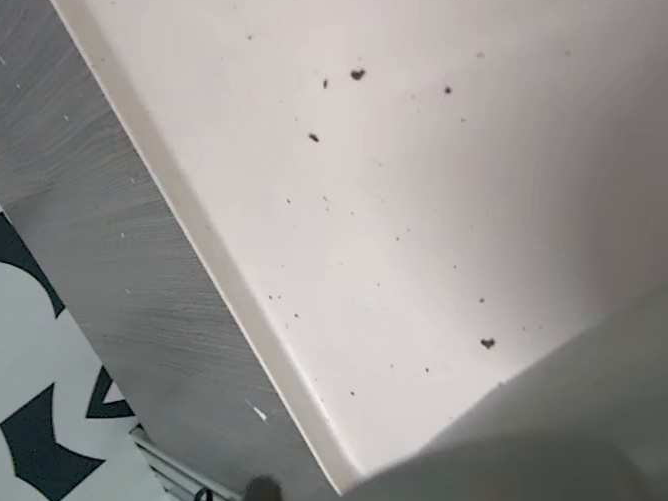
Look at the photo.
Say the depth of point (241,149). Use mm. A rough figure will do. Answer in a sentence. The camera sees point (241,149) at a depth of 238 millimetres.
Which is nearer to the camera, would you say: point (303,358) or point (487,182)? Answer in a sentence. Of point (303,358) and point (487,182), the shallower in depth is point (487,182).
In this photo, does point (548,125) lie less than 60 millimetres from the point the shot was taken from? Nope.
How much distance separates the camera from point (474,45), in mm? A rough figure will do. Answer in a sentence. The range from the camera to point (474,45) is 140 millimetres.
Point (224,11) or point (164,89), farther from camera? Answer in a sentence. Looking at point (224,11) and point (164,89), the one further back is point (164,89).
Estimate the real-world distance between point (303,358) and point (474,45). Use mm. A rough figure will do. Answer in a sentence. Point (474,45) lies at a distance from point (303,358) of about 185 millimetres.
Calculate the distance from point (241,149) to point (224,11). Use mm. A rough figure will do. Answer in a sentence. The direct distance between point (241,149) and point (224,11) works out to 52 millimetres.
